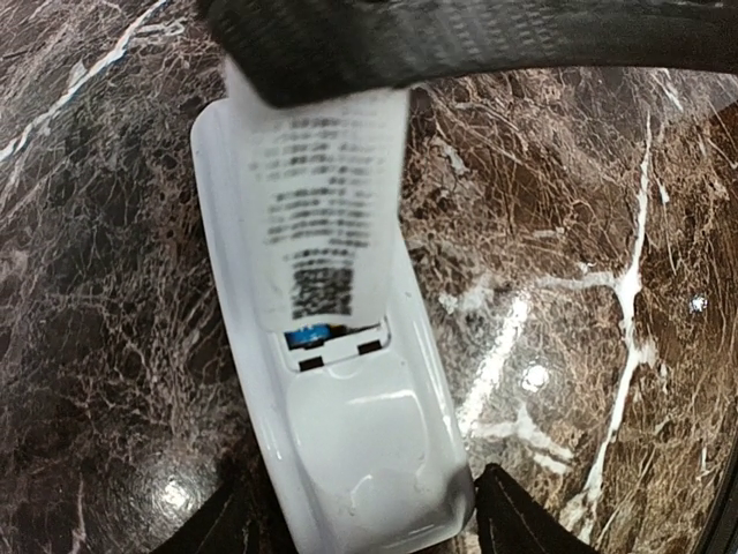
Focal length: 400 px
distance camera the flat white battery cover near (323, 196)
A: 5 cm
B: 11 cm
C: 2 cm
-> A
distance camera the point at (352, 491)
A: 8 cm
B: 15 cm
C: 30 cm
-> A
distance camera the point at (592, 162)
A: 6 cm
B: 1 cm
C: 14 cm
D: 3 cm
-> C
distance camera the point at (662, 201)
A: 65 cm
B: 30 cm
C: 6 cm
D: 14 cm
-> D
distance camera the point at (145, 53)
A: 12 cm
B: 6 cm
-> A
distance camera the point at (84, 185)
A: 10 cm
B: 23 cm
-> A
